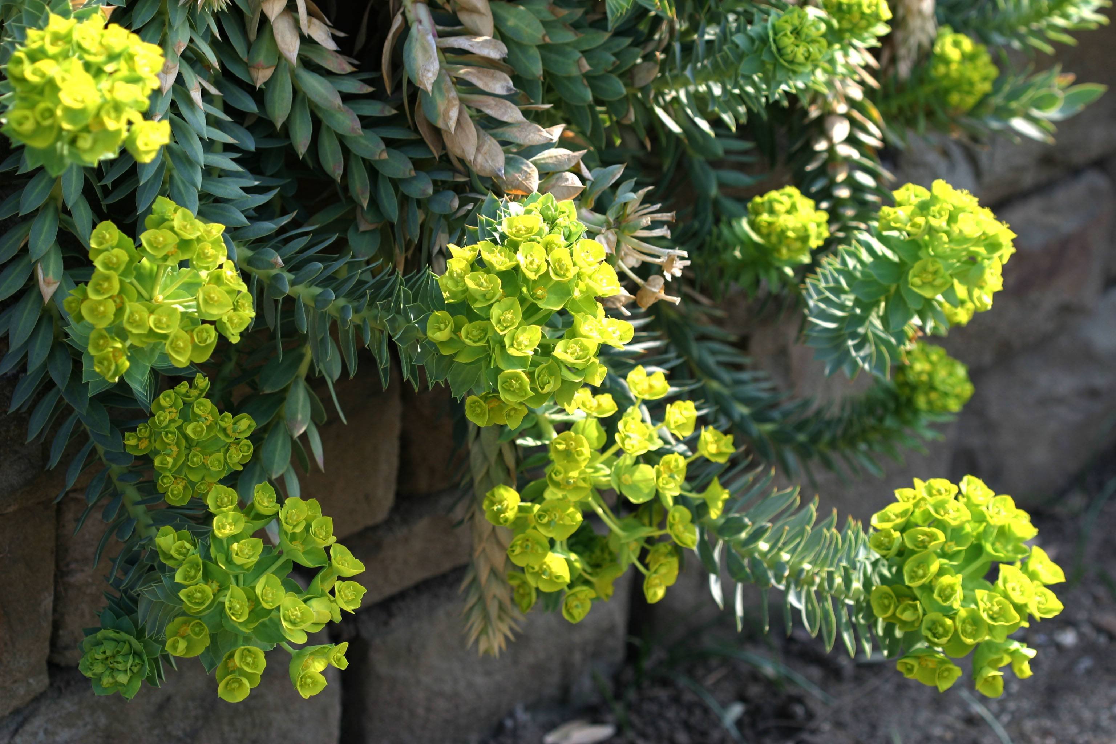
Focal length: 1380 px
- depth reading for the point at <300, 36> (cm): 50.1
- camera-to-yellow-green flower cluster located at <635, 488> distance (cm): 50.1
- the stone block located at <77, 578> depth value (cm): 55.7
